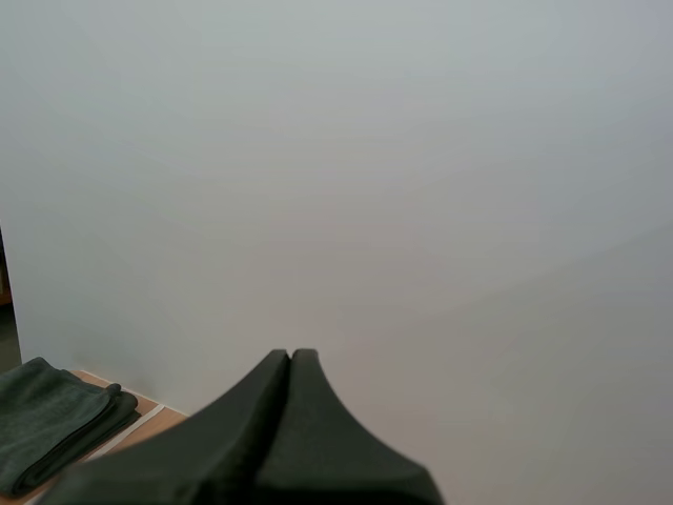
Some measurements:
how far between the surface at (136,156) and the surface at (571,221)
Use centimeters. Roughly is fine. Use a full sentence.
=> The segment joining the surface at (136,156) and the surface at (571,221) has a length of 52 cm.
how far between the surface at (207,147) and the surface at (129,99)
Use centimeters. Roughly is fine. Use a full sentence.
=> The segment joining the surface at (207,147) and the surface at (129,99) has a length of 13 cm.
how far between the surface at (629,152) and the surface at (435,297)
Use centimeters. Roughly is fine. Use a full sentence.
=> The segment joining the surface at (629,152) and the surface at (435,297) has a length of 22 cm.
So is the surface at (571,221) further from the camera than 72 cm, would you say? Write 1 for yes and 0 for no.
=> 0
